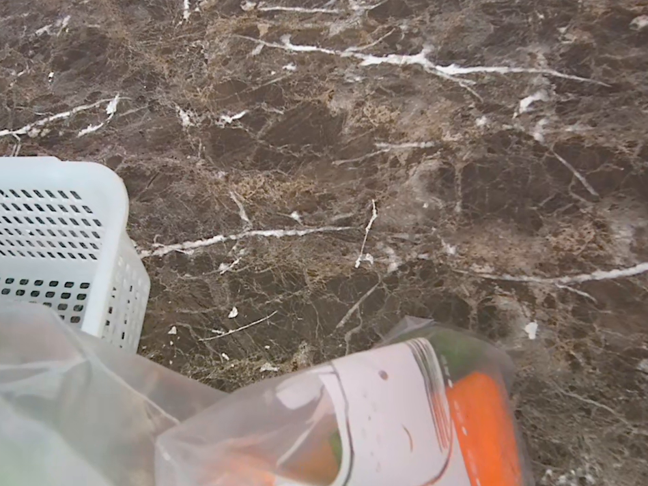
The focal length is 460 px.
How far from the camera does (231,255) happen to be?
14.98 inches

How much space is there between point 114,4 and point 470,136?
0.415 meters

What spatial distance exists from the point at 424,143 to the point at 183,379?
260mm

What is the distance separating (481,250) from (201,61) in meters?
0.319

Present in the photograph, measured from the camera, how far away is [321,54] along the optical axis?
443 mm

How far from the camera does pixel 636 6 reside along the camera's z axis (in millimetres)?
401

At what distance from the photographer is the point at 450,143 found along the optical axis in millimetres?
384

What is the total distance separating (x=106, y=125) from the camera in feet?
1.509

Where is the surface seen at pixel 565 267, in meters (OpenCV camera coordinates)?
(0.168, 0.017, 0.331)

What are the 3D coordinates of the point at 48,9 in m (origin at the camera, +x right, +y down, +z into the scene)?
(-0.321, -0.251, 0.545)

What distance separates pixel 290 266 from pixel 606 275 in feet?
0.736

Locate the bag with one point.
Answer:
[20,457]

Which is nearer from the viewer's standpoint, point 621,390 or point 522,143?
point 621,390

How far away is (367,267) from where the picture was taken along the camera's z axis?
13.98 inches

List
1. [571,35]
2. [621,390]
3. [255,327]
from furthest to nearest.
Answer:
[571,35], [255,327], [621,390]

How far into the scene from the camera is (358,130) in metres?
0.404

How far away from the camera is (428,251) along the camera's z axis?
0.352 meters

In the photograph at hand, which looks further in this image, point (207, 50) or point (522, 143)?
point (207, 50)
